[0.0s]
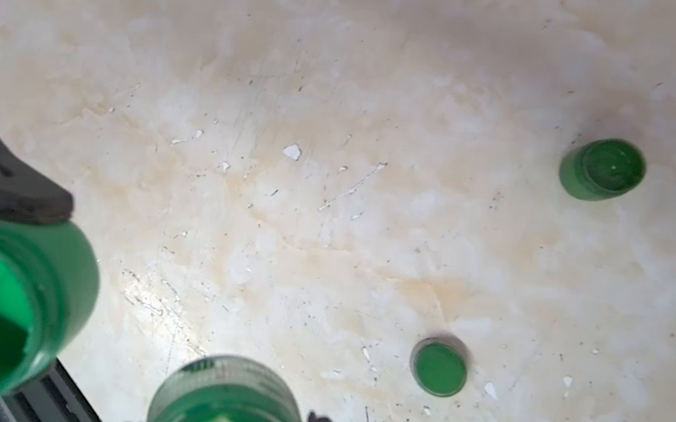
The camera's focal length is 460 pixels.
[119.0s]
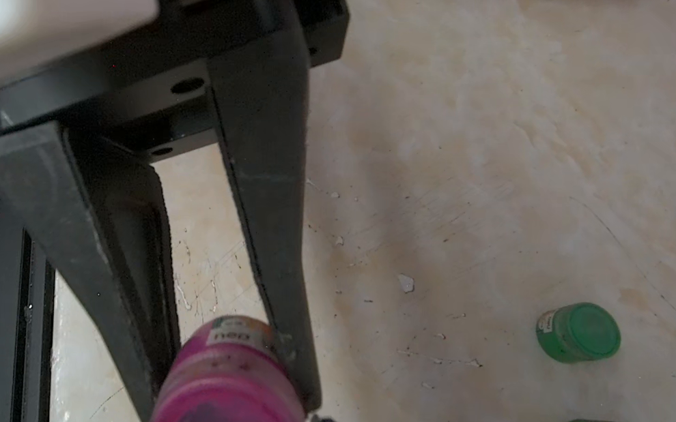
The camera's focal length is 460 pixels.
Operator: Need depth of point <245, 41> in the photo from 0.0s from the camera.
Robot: 0.370 metres.
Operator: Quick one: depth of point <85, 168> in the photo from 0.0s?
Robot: 0.370 metres.
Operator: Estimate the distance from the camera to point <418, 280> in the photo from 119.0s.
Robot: 0.374 metres.
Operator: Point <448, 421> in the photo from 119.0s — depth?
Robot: 0.343 metres.
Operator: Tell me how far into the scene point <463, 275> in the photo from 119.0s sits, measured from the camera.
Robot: 0.385 metres.
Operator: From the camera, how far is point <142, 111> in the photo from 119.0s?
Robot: 0.099 metres.
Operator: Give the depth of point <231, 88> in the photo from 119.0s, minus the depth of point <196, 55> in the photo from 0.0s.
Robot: -0.285 metres.
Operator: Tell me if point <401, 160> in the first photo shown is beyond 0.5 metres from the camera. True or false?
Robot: False.
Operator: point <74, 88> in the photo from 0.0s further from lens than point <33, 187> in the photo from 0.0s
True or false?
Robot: True.
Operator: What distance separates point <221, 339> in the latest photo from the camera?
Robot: 0.106 metres.
